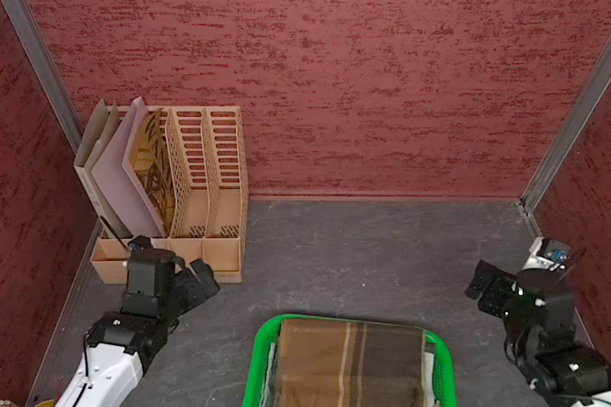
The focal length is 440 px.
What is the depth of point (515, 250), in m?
1.13
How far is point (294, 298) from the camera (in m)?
1.03
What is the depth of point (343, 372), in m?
0.82
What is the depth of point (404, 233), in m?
1.16
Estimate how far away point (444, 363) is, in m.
0.83
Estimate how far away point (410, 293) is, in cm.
104.9
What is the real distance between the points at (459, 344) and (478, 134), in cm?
51.7
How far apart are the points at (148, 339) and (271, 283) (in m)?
0.51
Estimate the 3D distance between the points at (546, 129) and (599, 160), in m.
0.15
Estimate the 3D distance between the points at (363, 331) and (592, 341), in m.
0.58
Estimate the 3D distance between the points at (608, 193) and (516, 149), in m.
0.25
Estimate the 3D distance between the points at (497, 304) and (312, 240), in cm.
53.7
